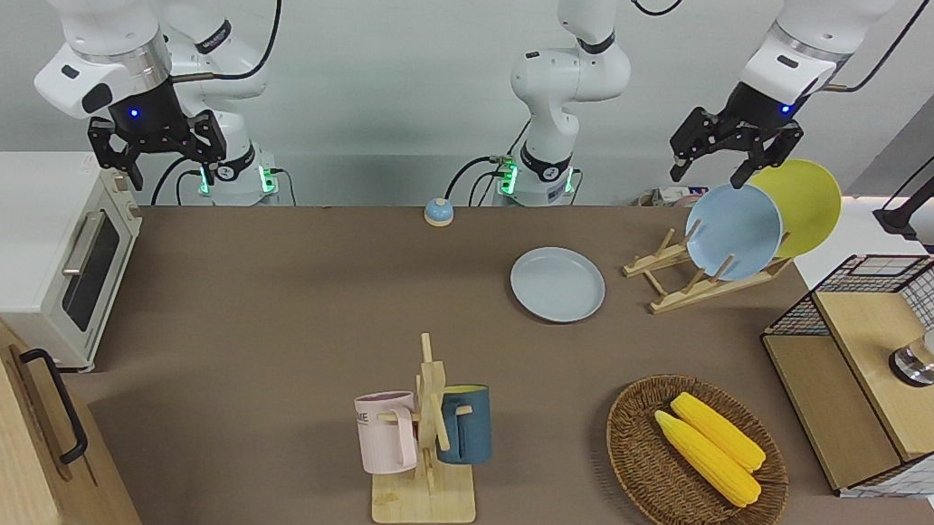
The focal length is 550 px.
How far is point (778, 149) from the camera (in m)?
0.73
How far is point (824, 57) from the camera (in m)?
0.59
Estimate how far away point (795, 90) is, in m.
0.59
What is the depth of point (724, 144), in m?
0.72
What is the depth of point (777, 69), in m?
0.60
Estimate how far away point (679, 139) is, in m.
0.74
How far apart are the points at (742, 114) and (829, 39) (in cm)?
11.2
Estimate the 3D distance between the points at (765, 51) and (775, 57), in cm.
1.3
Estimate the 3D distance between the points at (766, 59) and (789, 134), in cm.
15.6
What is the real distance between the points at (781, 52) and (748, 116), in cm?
8.2
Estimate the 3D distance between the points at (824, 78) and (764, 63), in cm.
7.1
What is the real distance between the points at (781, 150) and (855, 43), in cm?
16.7
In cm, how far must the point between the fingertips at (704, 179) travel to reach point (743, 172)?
4.8
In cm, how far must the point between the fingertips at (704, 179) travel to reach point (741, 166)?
4.9
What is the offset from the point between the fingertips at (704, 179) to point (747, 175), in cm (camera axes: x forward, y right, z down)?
-2.2, 4.7, -0.1
